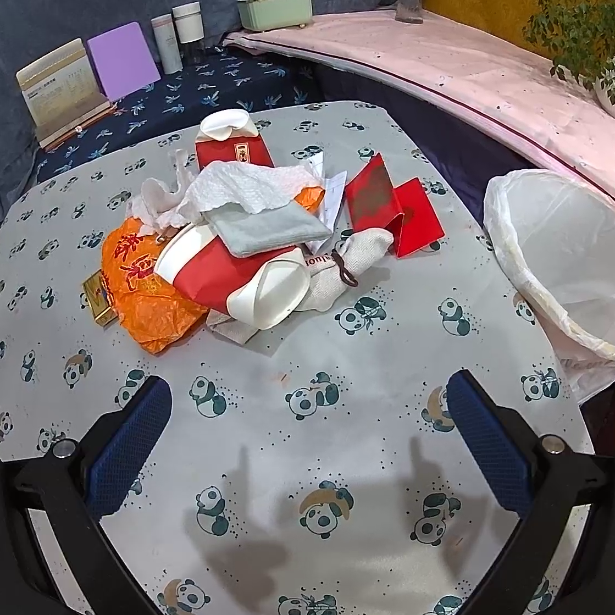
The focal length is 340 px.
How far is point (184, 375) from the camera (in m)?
0.231
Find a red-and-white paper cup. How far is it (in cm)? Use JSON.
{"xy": [257, 289], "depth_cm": 19.1}
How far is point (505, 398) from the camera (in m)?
0.196
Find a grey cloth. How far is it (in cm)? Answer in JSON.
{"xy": [248, 235], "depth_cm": 20.5}
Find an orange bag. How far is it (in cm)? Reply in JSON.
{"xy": [154, 312], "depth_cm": 24.0}
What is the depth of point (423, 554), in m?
0.142
